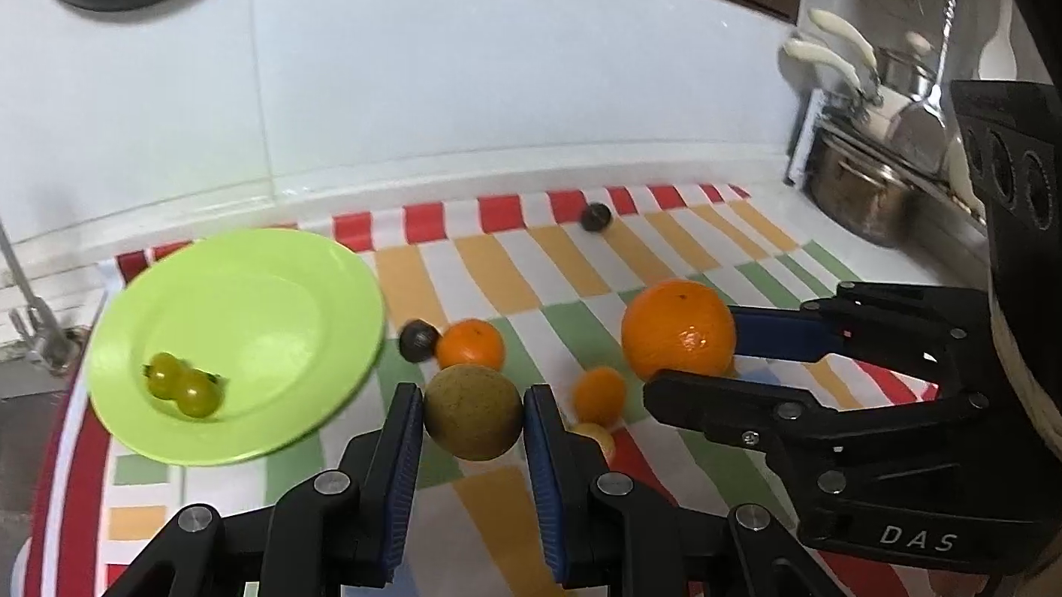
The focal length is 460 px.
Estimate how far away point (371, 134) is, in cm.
37.6
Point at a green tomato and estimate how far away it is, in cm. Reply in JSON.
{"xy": [162, 375], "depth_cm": 22.4}
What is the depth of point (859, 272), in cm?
41.1
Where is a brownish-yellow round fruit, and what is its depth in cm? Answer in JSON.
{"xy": [471, 405], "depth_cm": 11.3}
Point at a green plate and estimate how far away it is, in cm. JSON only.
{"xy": [275, 310], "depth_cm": 30.8}
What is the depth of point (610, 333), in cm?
32.0
